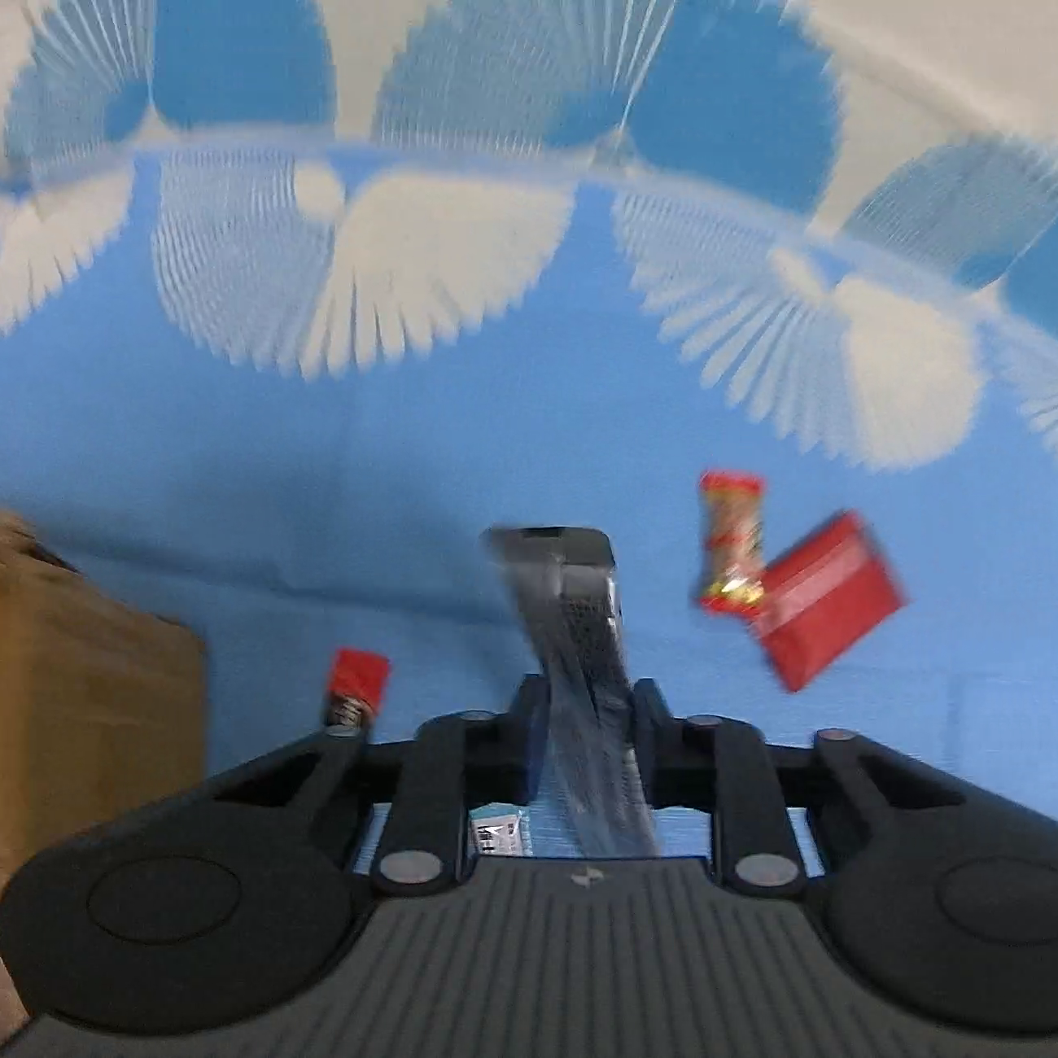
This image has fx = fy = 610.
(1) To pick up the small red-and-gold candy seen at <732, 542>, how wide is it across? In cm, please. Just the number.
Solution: 2.6
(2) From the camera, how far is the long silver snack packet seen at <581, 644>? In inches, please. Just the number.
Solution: 5.4
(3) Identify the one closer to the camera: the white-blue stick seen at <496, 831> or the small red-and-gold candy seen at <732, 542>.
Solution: white-blue stick
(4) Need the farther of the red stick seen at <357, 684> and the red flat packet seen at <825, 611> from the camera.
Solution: red flat packet
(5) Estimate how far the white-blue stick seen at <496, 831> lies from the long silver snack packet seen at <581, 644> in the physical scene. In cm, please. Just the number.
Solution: 11.4
